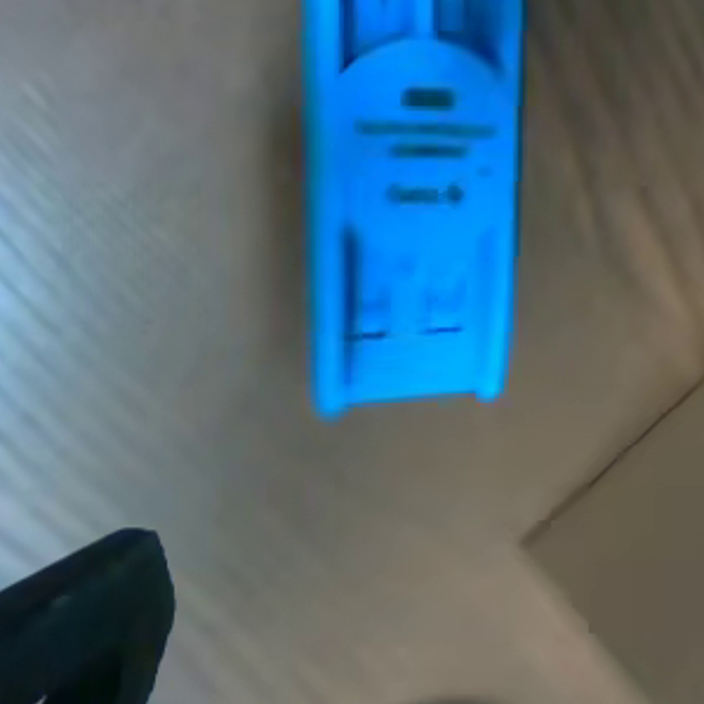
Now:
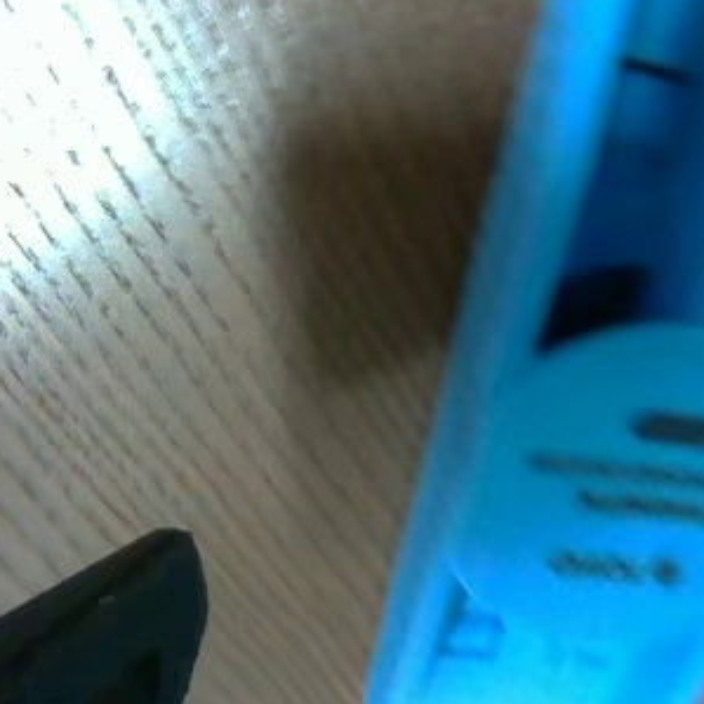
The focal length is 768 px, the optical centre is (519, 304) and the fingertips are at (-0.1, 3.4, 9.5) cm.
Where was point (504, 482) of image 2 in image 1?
[347, 144]
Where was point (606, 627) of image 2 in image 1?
[438, 239]
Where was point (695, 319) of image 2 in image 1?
[415, 36]
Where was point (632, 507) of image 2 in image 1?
[420, 152]
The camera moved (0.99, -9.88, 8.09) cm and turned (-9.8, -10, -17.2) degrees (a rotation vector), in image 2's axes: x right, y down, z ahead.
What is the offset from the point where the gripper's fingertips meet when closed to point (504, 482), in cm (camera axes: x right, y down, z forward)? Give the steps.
Same point in image 1: (347, 144)
Lens distortion: small
Without the rotation = (347, 144) rotated by (9.8, 10, 17.2) degrees = (553, -20)
Parallax in y = -20 - 482 = -502 px
Pixels from centre = -20 - 304 = -324 px
Depth = (focal length * move down - pixels from centre * move ahead) / parallax = (768 * (-9.88) - (-324) * 8.09) / (-502) = (-7587.84 - (-2621.16)) / (-502) = -4966.68 / (-502) = 9.9 cm
Right of the camera = (x - centre x) * depth / focal length = (504 - 519) * 9.9 / 768 = -0.2 cm
Down from the camera = (y - centre y) * depth / focal length = (482 - 304) * 9.9 / 768 = 2.3 cm
From the fingertips = (right, down, depth) - fingertips = (-0.2, 2.3, 9.9) - (-0.1, 3.4, 9.5) = (-0.1, -1.1, 0.4) cm
Would the fingertips close on that exact spot? maybe
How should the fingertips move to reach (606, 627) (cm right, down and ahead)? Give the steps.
Same point in image 1: (438, 239)
Lens distortion: small
Without the rotation = (438, 239) rotated by (9.8, 10, 17.2) degrees = (614, 104)
Parallax in y = 104 - 627 = -523 px
Pixels from centre = 104 - 304 = -200 px
Depth = (focal length * move down - pixels from centre * move ahead) / parallax = (768 * (-9.88) - (-200) * 8.09) / (-523) = (-7587.84 - (-1618)) / (-523) = -5969.84 / (-523) = 11.4 cm
Right of the camera = (x - centre x) * depth / focal length = (606 - 519) * 11.4 / 768 = 1.3 cm
Down from the camera = (y - centre y) * depth / focal length = (627 - 304) * 11.4 / 768 = 4.8 cm
From the fingertips = (right, down, depth) - fingertips = (1.3, 4.8, 11.4) - (-0.1, 3.4, 9.5) = (1.4, 1.4, 1.9) cm
Would the fingertips close on that exact spot? no
